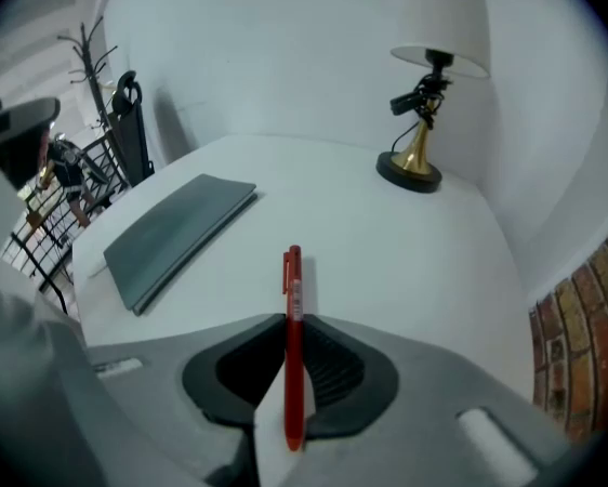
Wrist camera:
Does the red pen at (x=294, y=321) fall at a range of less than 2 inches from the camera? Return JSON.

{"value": false}

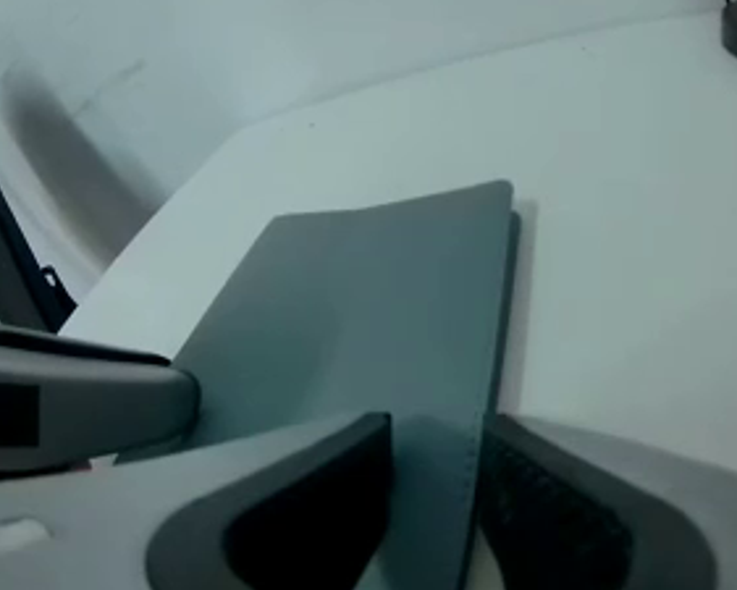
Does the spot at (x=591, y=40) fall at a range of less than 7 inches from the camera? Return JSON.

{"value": false}

